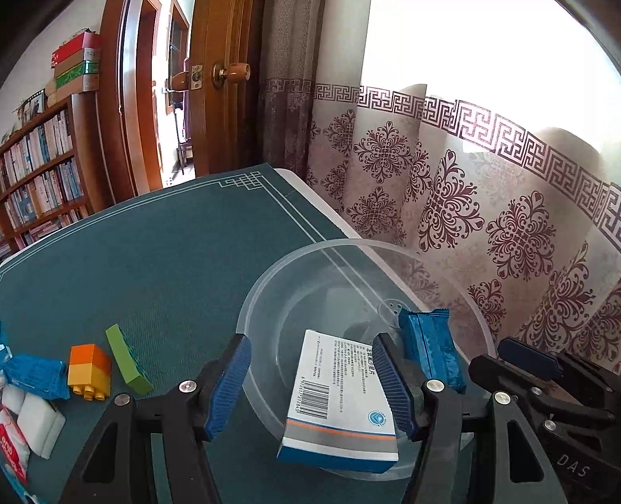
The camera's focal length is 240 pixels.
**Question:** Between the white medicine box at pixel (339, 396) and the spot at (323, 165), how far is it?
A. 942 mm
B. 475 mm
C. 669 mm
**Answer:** C

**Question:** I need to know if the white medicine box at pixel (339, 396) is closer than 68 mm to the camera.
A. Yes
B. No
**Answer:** B

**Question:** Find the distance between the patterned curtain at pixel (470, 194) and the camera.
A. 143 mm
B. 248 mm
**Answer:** B

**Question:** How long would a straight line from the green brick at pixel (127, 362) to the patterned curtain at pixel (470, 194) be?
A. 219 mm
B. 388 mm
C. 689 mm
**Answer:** B

